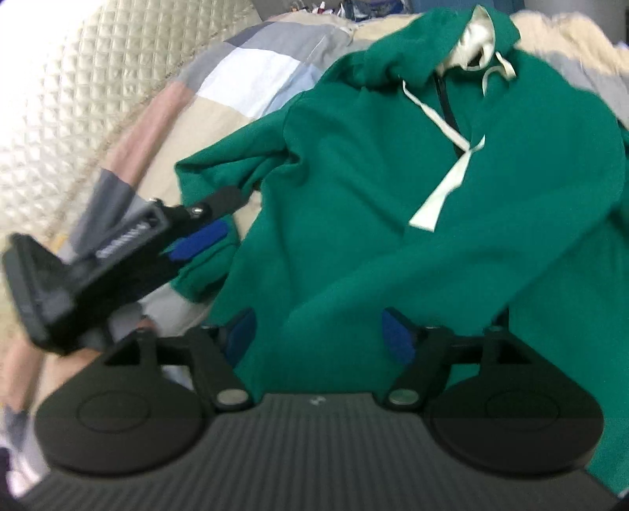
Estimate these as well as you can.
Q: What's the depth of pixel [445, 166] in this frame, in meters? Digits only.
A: 0.322
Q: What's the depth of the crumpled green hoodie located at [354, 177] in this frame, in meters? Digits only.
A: 0.334
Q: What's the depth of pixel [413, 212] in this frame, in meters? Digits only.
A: 0.305
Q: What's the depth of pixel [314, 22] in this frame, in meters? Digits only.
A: 0.631
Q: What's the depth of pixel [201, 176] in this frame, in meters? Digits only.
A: 0.404
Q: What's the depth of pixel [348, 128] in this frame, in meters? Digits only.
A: 0.345
